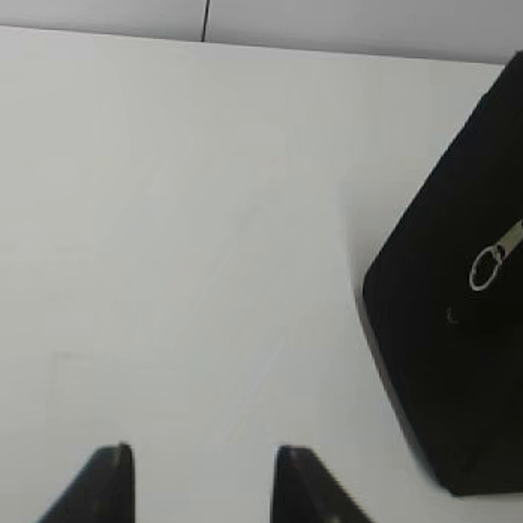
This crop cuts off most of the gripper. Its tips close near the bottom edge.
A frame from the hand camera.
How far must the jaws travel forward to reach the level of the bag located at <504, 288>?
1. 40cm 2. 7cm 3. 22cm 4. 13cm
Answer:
3
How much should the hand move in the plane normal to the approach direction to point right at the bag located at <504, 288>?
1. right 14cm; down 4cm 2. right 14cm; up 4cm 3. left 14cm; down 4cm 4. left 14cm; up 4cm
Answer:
1
